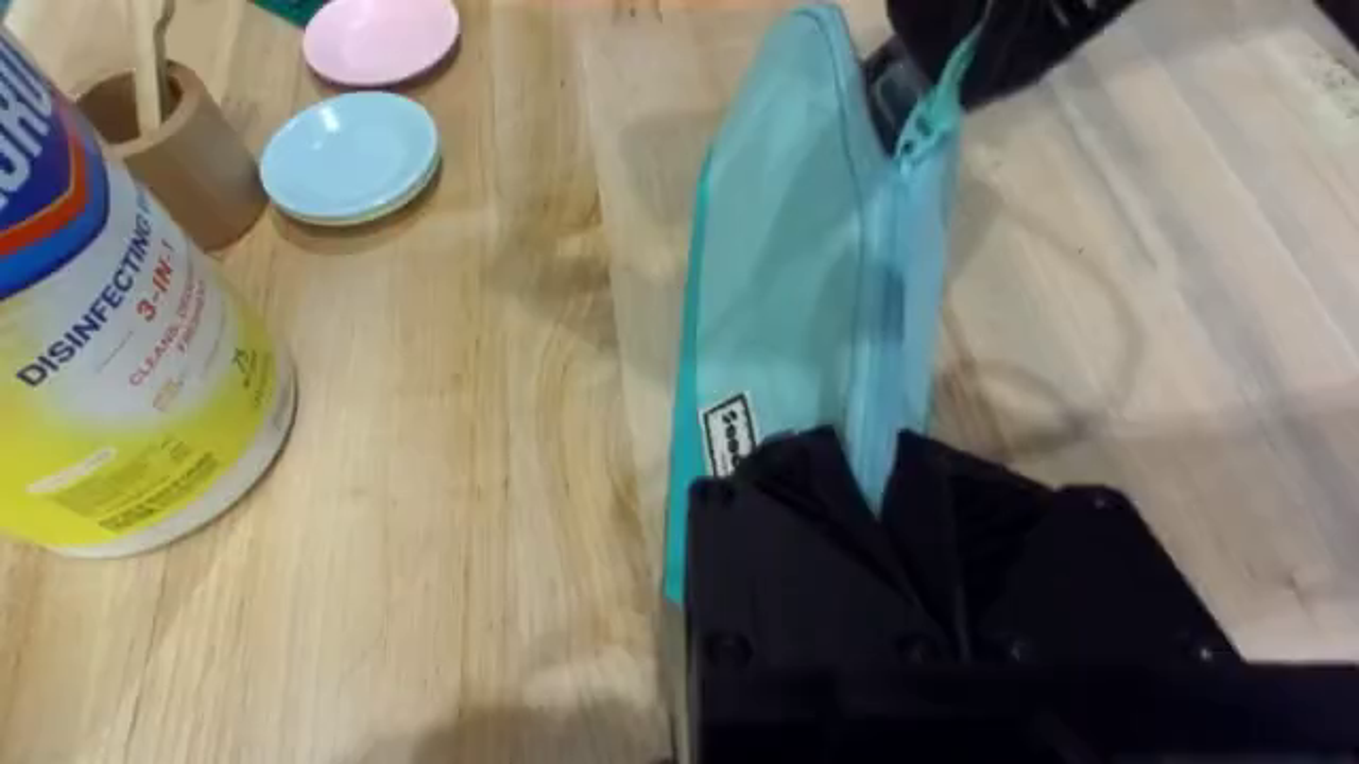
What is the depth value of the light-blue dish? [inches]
13.9

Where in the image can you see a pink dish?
(385, 37)

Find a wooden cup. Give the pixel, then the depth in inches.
(181, 149), 12.0in

